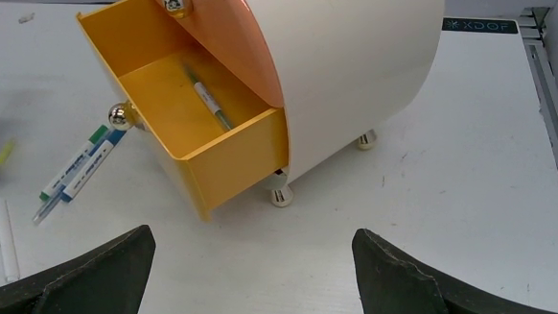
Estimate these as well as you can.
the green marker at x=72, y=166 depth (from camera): 46.7 centimeters.
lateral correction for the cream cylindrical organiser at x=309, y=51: Right.
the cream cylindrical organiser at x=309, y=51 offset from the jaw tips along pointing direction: 14.9 centimeters.
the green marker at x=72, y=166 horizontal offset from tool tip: 24.0 centimeters left.
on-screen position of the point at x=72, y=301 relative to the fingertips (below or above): Below.
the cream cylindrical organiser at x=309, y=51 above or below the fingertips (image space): Above.
